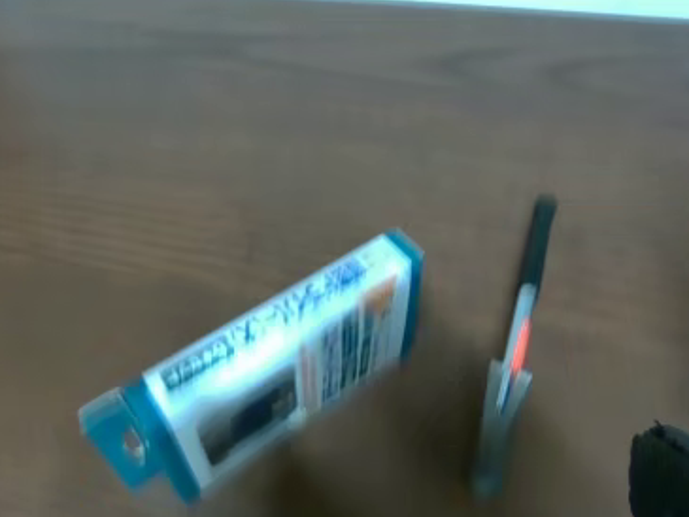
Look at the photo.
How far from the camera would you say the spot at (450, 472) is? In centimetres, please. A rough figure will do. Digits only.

28

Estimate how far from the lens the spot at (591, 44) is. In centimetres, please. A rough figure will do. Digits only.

51

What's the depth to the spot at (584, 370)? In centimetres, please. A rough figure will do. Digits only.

32

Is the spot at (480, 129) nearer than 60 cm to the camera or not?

Yes

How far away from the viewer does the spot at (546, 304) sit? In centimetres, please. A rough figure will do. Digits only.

34

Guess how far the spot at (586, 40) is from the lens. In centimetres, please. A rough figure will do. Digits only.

52

